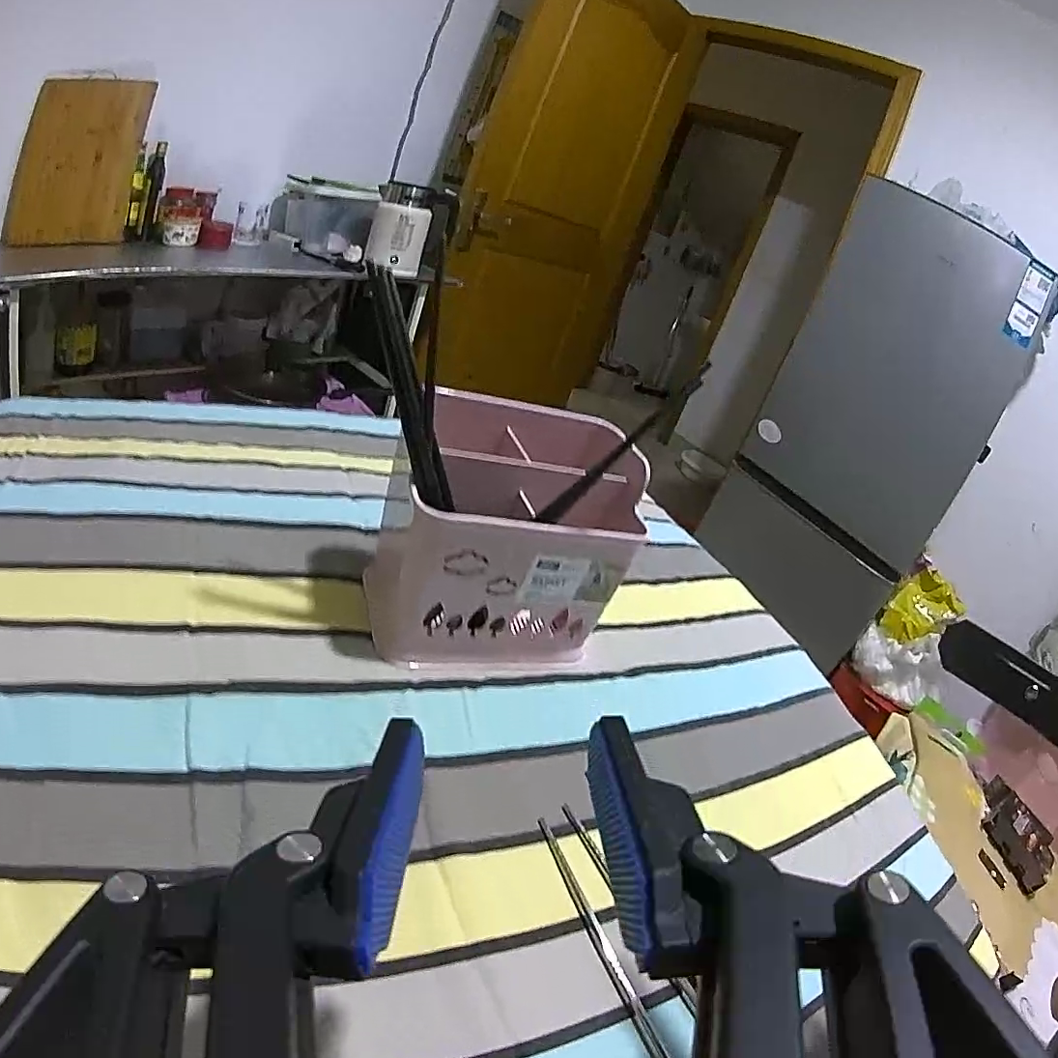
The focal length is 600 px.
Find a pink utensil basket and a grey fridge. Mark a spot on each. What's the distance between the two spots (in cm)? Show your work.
Pink utensil basket: pixel (481, 582), depth: about 33.3 cm
Grey fridge: pixel (916, 346), depth: about 92.6 cm
Difference across the image: about 97.9 cm
Depth difference = 92.6 - 33.3 = 59.3 cm
Total distance = sqrt(difference across the image^2 + depth difference^2) = sqrt(97.9^2 + 59.3^2) = 114.5 cm
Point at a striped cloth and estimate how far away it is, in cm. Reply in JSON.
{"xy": [100, 656], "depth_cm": 27.1}
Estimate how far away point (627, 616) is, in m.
0.463
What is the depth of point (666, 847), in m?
0.081
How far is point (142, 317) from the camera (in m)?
1.188
